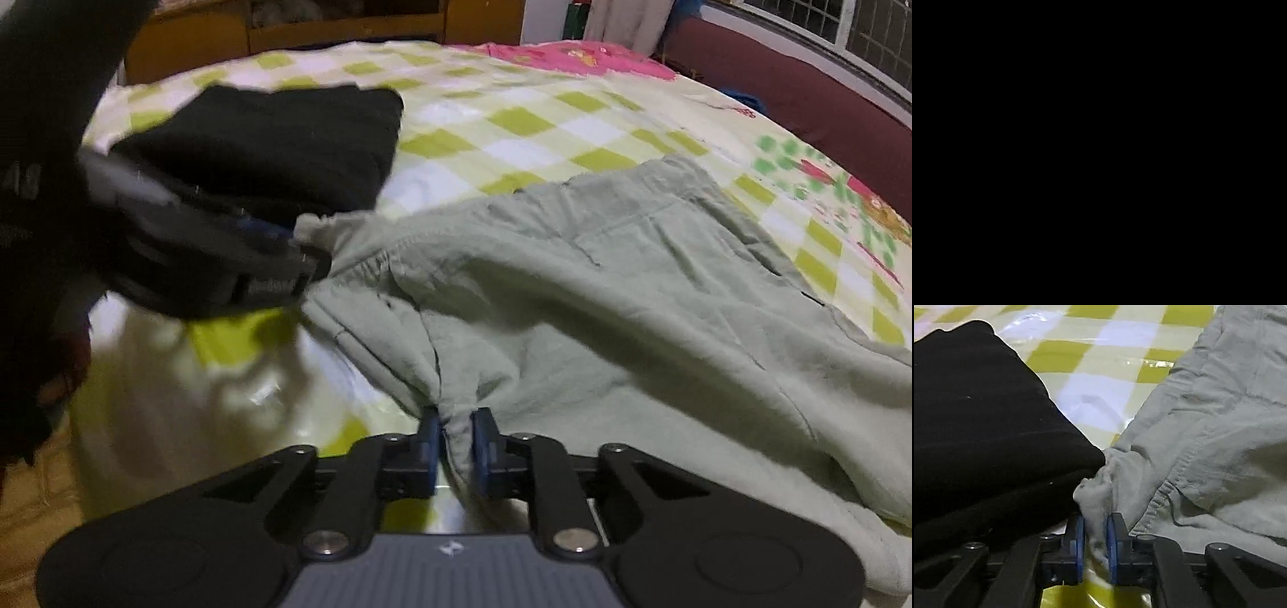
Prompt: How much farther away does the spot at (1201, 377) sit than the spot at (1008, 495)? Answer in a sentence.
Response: The offset in depth of the spot at (1201, 377) relative to the spot at (1008, 495) is 6.3 cm.

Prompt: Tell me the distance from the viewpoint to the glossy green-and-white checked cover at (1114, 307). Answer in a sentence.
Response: In this image, the depth of the glossy green-and-white checked cover at (1114, 307) is roughly 37.1 cm.

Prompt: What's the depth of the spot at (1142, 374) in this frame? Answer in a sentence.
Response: The spot at (1142, 374) sits 27.4 cm from the camera.

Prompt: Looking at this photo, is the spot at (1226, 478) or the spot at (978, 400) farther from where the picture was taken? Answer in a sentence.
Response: Of the spot at (1226, 478) and the spot at (978, 400), the more distant from the viewpoint is the spot at (978, 400).

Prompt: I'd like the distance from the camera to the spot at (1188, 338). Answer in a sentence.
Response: Relative to the camera, the spot at (1188, 338) sits at a depth of 30.9 cm.

